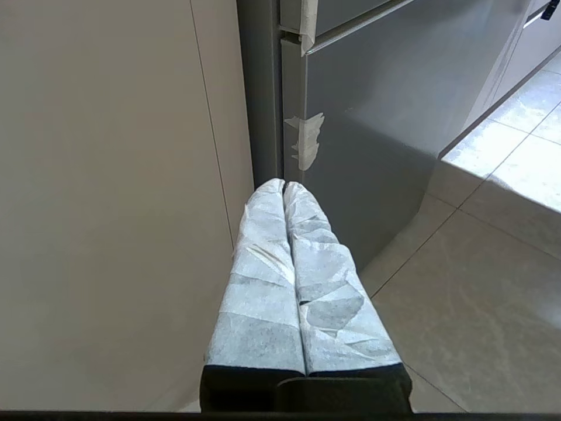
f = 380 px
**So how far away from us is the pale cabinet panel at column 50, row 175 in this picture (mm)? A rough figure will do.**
449

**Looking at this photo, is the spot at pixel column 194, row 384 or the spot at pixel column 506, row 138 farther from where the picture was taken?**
spot at pixel column 506, row 138

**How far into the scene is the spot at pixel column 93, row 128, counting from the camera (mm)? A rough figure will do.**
458

